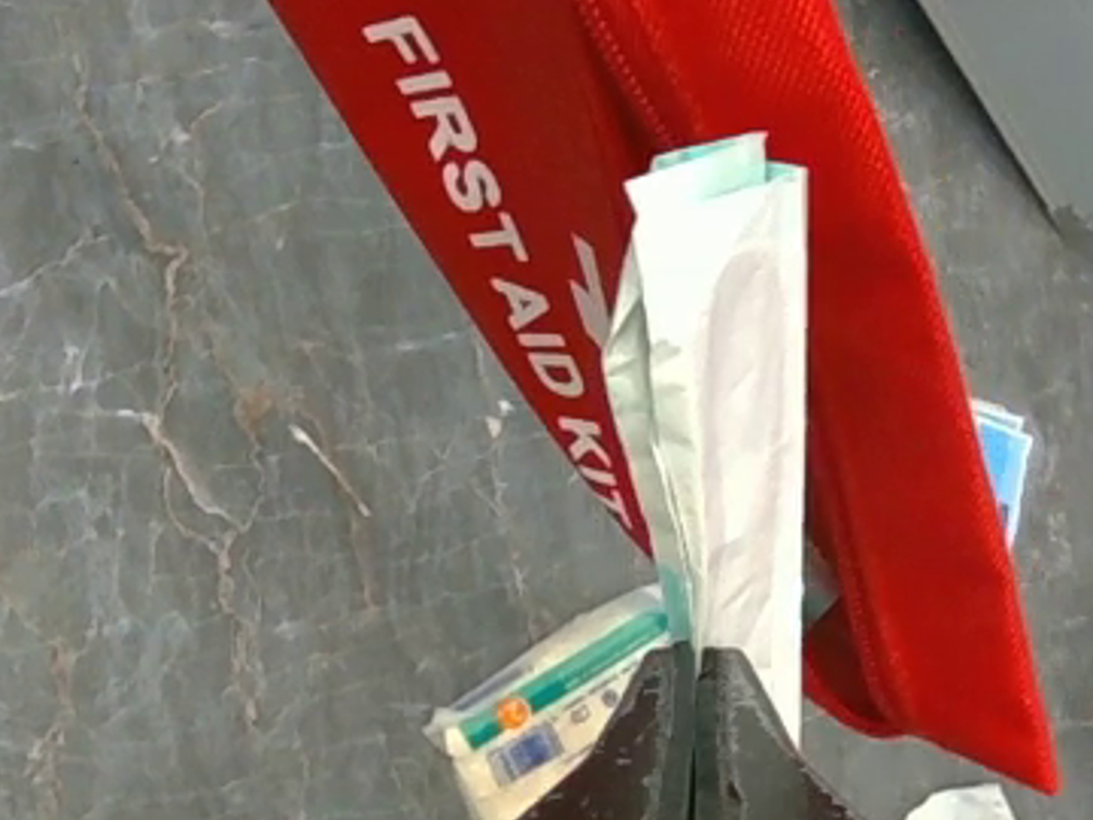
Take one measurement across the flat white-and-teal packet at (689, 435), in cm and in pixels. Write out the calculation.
Real size ≈ 2.1 cm
Edges: (620, 435), (806, 435)
Size in the image = 806 - 620 = 186 px
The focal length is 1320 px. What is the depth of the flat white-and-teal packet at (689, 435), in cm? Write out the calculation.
Depth = focal length × real size / size in the image = 1320 × 2.1 / 186 = 14.9 cm
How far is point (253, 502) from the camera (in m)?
0.373
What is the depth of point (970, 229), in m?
0.521
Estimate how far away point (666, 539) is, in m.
0.144
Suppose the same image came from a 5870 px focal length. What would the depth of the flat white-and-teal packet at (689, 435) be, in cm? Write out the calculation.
Depth = focal length × real size / size in the image = 5870 × 2.1 / 186 = 66.3 cm
